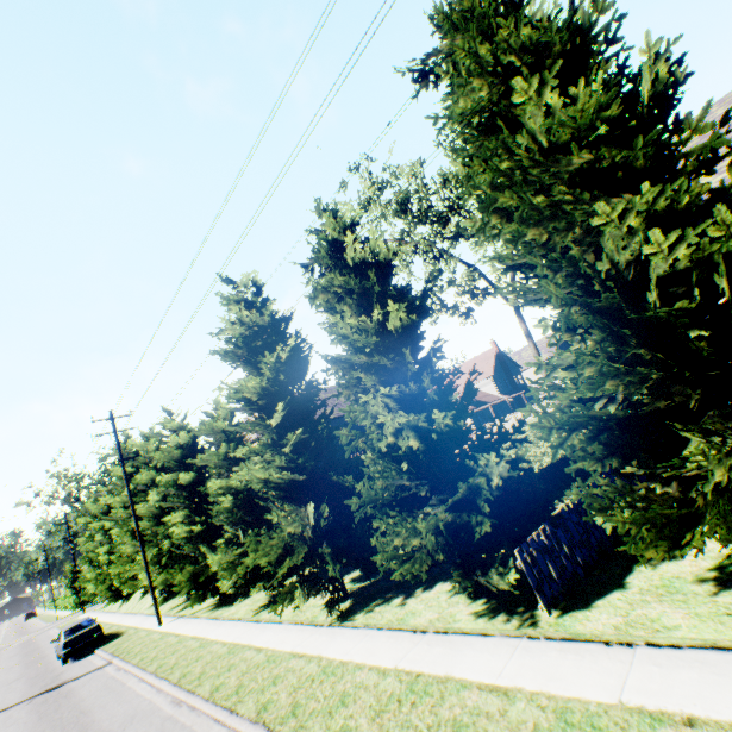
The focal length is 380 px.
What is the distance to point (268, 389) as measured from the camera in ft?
42.0

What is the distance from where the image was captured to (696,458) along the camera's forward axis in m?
4.98

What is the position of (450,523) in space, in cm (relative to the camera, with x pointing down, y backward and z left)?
(319, -774, -171)

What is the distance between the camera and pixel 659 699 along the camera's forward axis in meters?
4.42

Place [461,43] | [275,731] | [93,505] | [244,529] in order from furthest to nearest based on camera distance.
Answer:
[93,505], [244,529], [275,731], [461,43]

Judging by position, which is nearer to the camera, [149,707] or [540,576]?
[540,576]

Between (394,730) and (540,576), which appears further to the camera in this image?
(540,576)

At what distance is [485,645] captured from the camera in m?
6.77

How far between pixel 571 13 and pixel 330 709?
464 inches

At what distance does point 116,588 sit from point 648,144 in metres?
45.2

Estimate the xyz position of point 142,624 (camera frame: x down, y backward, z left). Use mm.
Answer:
(15009, -21925, 13003)

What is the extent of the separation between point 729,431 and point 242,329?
13.1 meters

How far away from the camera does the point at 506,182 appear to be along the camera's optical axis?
615cm

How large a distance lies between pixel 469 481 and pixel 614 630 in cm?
329

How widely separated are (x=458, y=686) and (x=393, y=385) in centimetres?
577

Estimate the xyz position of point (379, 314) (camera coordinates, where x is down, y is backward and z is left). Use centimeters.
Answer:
(-124, -930, -31)

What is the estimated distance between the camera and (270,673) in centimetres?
904

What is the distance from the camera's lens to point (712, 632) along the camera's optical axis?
5.21 m

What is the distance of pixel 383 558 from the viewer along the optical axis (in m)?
8.94

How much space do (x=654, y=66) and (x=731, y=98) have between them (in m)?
15.8

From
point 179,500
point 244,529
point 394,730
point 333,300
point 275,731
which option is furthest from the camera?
point 179,500

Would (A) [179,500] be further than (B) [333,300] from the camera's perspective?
Yes

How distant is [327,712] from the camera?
6643 mm
